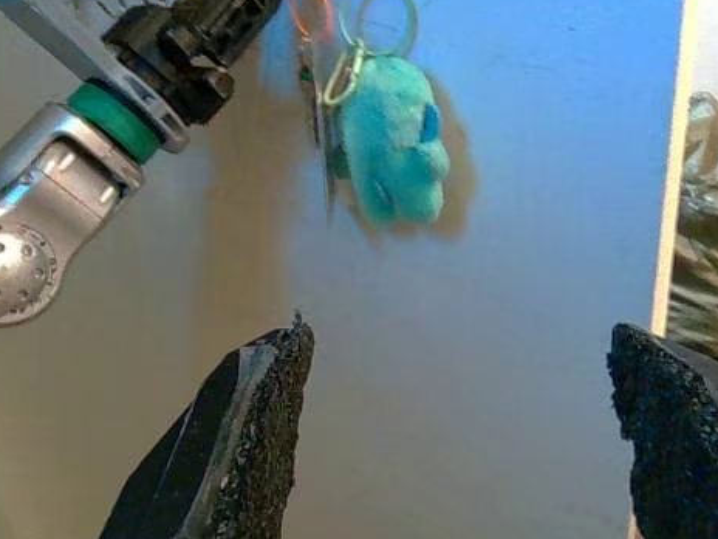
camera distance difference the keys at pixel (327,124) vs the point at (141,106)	0.087 m
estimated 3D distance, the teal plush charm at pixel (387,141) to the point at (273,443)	0.266 m
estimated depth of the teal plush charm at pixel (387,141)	0.338 m
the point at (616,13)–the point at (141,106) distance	0.228 m
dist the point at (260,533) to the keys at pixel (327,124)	0.328 m
